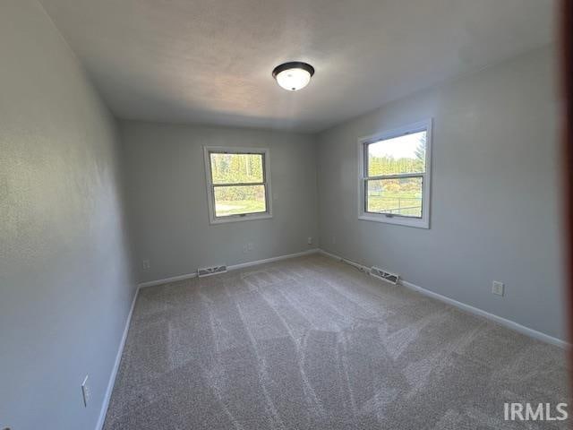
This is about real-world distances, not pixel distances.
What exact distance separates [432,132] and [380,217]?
1263mm

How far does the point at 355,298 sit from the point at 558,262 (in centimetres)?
172

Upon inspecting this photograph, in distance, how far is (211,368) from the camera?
1810 mm

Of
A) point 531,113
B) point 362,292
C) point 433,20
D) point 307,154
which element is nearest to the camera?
point 433,20

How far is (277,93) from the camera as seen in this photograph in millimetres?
2531

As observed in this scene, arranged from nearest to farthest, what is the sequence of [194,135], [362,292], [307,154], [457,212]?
[457,212] < [362,292] < [194,135] < [307,154]

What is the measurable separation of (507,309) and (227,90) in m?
3.37

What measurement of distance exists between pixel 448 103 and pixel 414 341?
91.0 inches

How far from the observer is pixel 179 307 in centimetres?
274

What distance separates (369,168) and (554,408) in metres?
2.84

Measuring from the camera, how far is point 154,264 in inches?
135

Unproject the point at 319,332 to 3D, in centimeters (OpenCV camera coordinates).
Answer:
(30, 109, 218)

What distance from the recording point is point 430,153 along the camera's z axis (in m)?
2.60

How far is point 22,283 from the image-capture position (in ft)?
2.85

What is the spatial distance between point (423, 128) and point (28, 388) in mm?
3470

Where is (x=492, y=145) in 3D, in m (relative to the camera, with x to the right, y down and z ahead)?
(1.86, -0.62, 2.13)

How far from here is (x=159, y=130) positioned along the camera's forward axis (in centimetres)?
331

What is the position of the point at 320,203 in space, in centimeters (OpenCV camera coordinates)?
(66, -22, 454)

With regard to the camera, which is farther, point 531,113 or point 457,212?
point 457,212

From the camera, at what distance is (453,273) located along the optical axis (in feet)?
8.27

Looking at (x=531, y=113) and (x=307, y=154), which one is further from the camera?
(x=307, y=154)

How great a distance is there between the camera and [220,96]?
8.29ft
